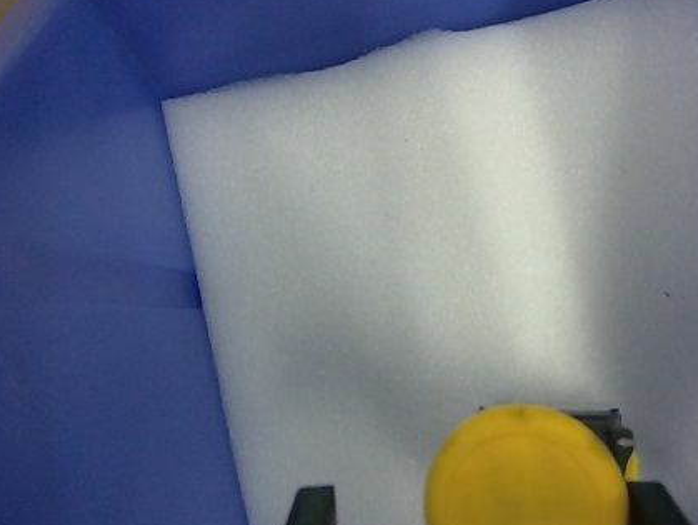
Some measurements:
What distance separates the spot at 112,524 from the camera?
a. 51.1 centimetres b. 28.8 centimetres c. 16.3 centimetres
c

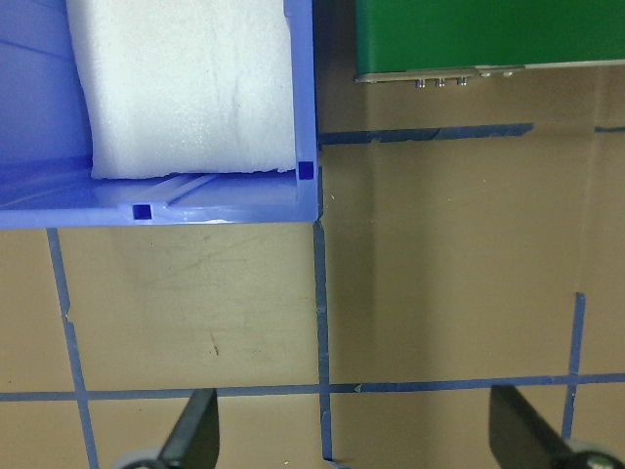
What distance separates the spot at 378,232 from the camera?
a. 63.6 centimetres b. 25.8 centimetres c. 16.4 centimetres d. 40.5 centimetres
d

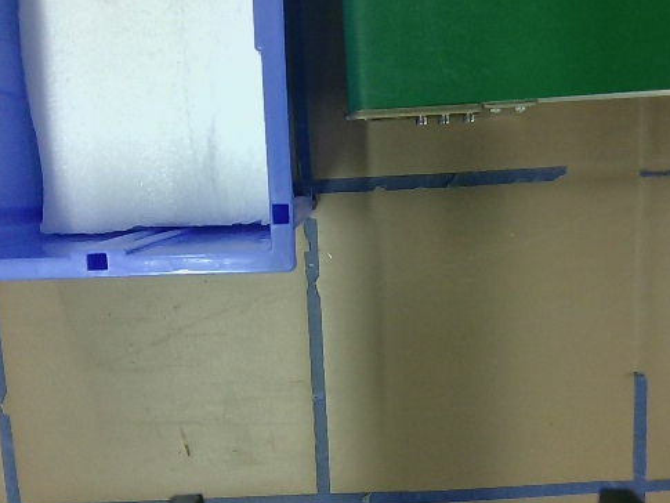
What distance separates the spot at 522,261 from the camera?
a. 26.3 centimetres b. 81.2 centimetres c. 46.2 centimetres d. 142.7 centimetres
c

